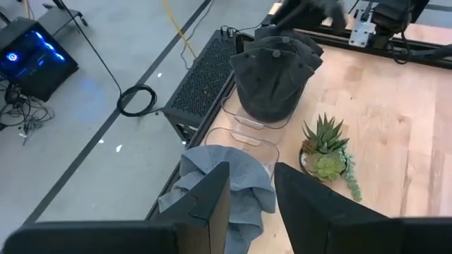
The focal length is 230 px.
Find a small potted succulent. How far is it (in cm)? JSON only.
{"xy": [327, 163], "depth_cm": 48.1}
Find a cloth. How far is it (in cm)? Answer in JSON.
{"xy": [253, 195], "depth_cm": 39.3}
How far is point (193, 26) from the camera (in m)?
2.412
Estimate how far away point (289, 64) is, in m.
0.510
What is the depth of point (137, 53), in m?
2.273
